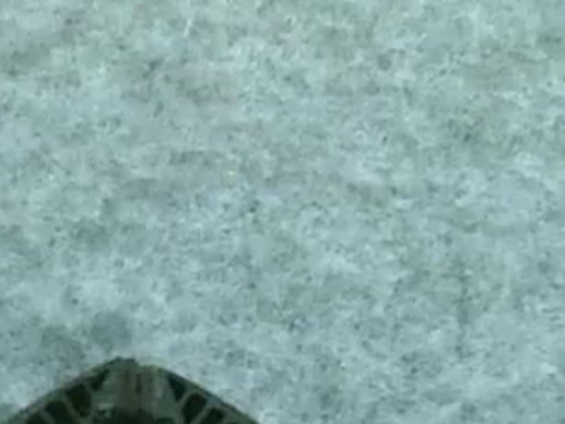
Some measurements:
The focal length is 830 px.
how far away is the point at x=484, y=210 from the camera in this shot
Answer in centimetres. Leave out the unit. 15.8
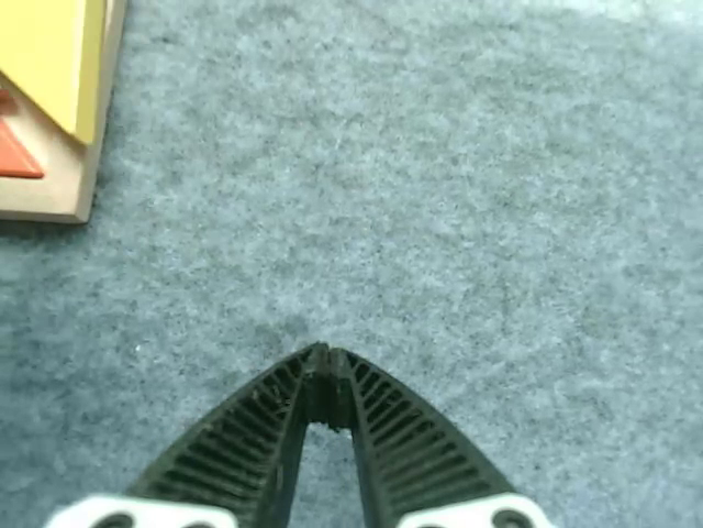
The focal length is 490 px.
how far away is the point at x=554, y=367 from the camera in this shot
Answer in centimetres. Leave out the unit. 14.7
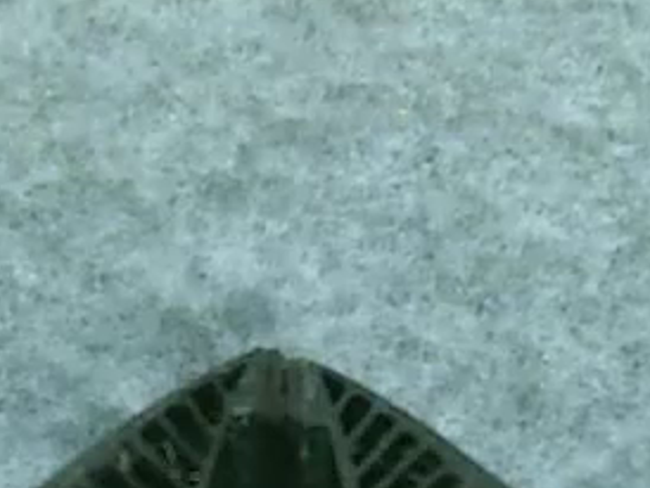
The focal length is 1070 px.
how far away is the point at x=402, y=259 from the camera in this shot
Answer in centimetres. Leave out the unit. 14.7
